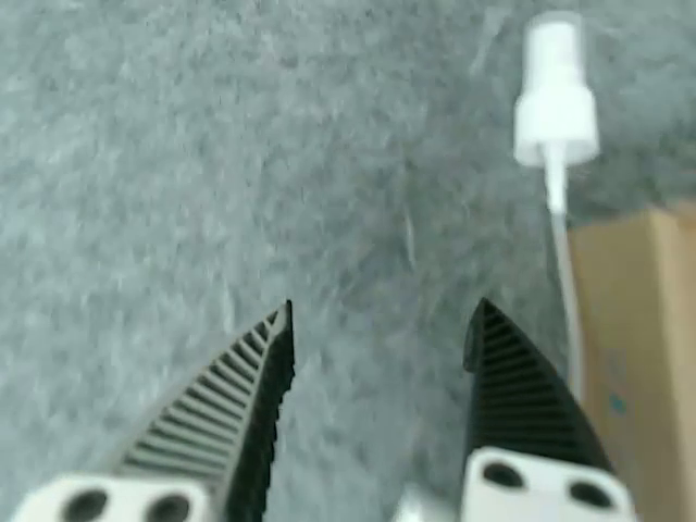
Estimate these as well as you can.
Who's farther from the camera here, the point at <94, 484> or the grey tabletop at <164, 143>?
The grey tabletop at <164, 143>

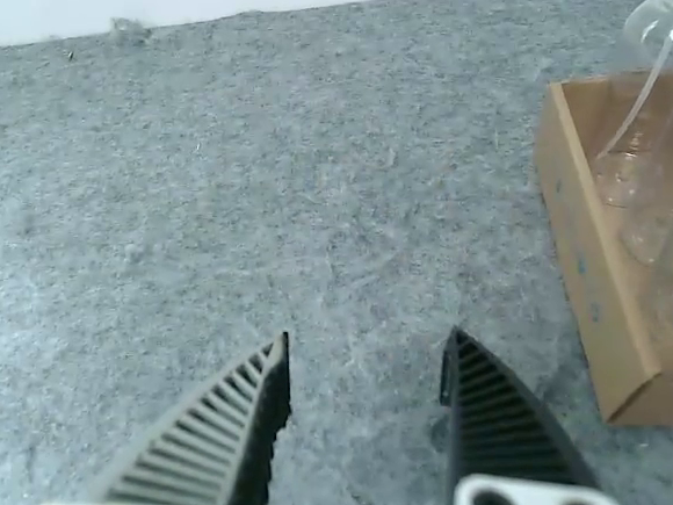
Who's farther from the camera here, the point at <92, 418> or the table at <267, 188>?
The table at <267, 188>

